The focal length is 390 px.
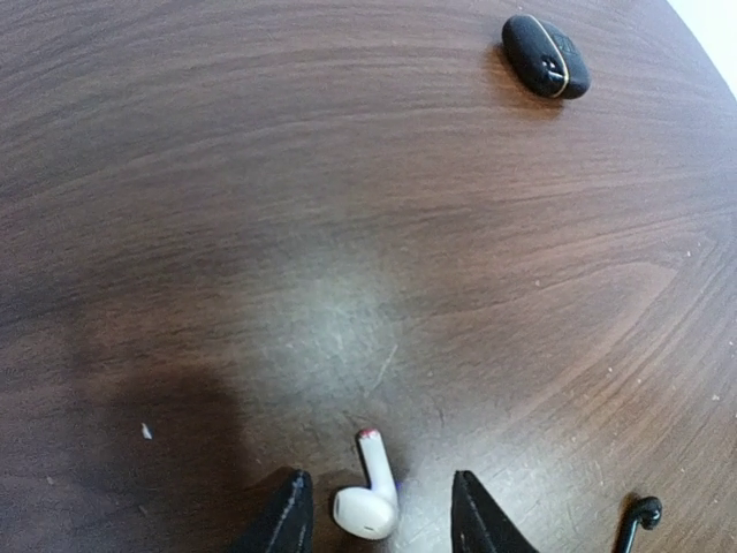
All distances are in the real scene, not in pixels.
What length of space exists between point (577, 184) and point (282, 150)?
5.26 inches

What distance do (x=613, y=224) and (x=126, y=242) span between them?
0.204 metres

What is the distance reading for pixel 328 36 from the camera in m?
0.143

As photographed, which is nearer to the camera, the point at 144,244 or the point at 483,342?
the point at 144,244

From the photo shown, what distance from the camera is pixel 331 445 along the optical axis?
0.346 ft

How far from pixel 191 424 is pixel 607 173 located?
215 mm

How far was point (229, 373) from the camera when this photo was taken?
4.02 inches

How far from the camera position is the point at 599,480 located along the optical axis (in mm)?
130

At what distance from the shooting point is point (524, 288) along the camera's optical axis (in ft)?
0.455

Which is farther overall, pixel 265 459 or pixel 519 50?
pixel 519 50

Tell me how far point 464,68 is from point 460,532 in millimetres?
184

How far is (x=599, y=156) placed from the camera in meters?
0.177

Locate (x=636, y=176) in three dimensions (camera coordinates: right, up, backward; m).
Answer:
(0.150, 0.065, -0.186)

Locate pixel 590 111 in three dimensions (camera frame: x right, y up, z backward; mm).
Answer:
(123, 103, -187)

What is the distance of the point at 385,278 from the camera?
0.123 metres

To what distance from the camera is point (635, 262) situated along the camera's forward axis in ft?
0.542

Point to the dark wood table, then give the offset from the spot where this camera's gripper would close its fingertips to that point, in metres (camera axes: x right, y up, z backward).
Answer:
(230, 173), offset (-0.049, 0.090, -0.023)

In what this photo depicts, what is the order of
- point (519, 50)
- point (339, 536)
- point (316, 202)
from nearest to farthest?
point (339, 536) < point (316, 202) < point (519, 50)
